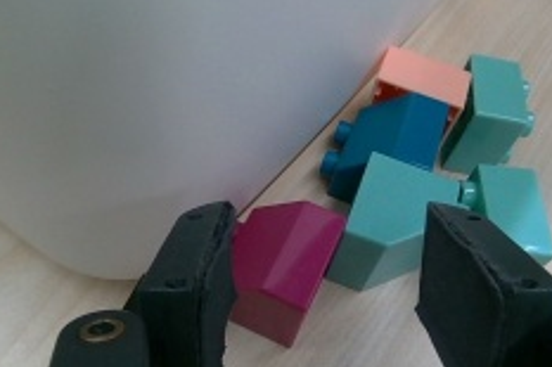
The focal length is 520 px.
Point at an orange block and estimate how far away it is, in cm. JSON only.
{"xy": [425, 79], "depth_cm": 18.1}
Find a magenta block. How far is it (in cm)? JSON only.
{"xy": [287, 266], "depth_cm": 13.7}
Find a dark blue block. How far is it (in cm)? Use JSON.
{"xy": [394, 138], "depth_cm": 16.7}
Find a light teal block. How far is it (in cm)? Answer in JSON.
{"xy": [389, 240], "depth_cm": 14.4}
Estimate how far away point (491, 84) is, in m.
0.18
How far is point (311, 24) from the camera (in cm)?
13.1
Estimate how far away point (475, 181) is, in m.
0.16
